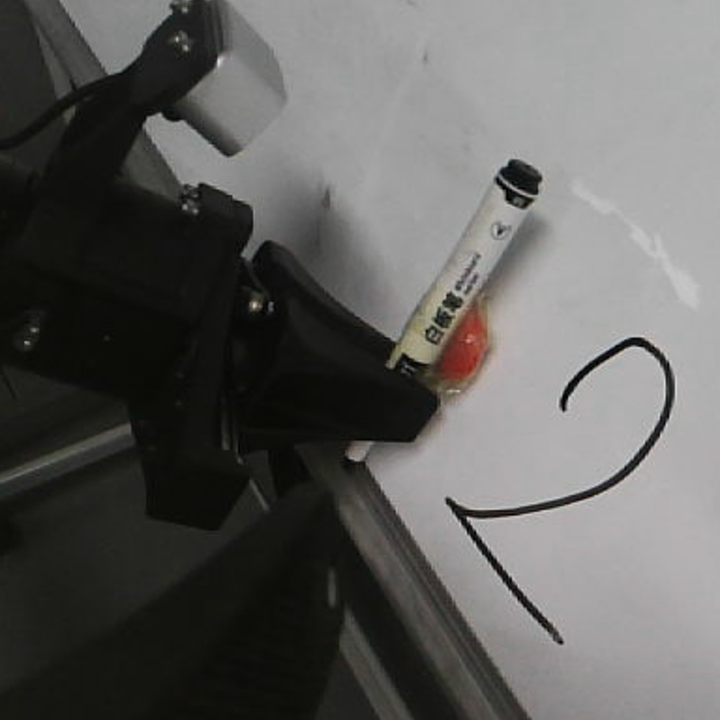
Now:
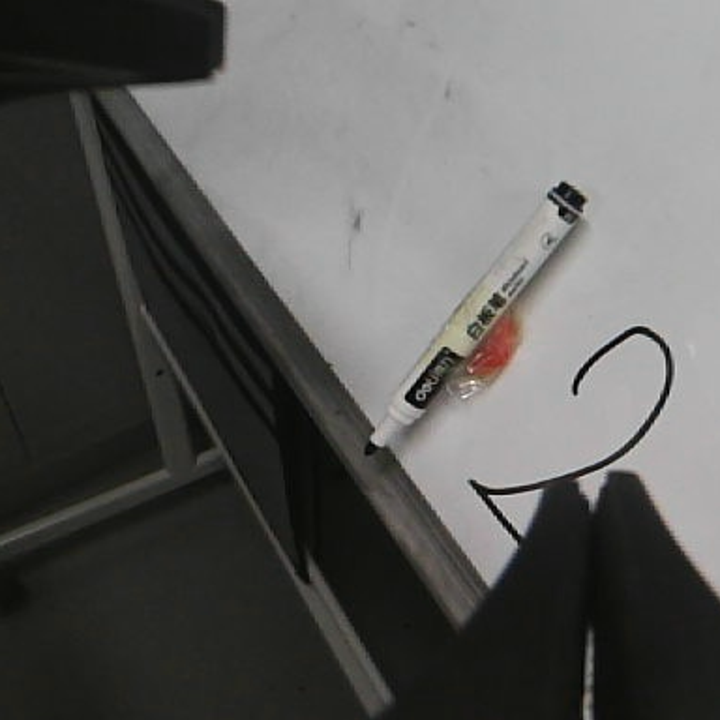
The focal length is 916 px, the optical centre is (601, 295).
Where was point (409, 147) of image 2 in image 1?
[383, 117]
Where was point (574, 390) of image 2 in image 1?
[563, 406]
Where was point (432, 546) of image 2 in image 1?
[404, 571]
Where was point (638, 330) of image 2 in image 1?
[634, 342]
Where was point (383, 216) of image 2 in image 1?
[354, 195]
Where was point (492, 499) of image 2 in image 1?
[471, 522]
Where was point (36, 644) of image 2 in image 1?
[32, 590]
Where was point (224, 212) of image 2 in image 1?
[184, 182]
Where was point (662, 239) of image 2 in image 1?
[663, 238]
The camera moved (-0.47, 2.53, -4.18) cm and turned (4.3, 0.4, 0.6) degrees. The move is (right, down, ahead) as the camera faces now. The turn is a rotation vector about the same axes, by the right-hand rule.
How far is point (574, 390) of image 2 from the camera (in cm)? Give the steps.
Match in image 1: (563, 406)
Lens distortion: small
Corrected for the turn = (563, 406) rotated by (-4.3, -0.4, -0.6) degrees = (558, 477)
Shift in y = 477 - 390 = 87 px
Pixels from centre = 477 - 295 = 182 px
Depth = (focal length * move down - pixels from centre * move ahead) / shift = (916 * 2.53 - 182 * (-4.18)) / 87 = (2317.48 - (-760.76)) / 87 = 3078.24 / 87 = 35.4 cm
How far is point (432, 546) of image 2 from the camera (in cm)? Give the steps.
Match in image 1: (404, 571)
Lens distortion: small
Corrected for the turn = (404, 571) rotated by (-4.3, -0.4, -0.6) degrees = (395, 651)
Shift in y = 651 - 546 = 105 px
Pixels from centre = 651 - 295 = 356 px
Depth = (focal length * move down - pixels from centre * move ahead) / shift = (916 * 2.53 - 356 * (-4.18)) / 105 = (2317.48 - (-1488.08)) / 105 = 3805.56 / 105 = 36.2 cm
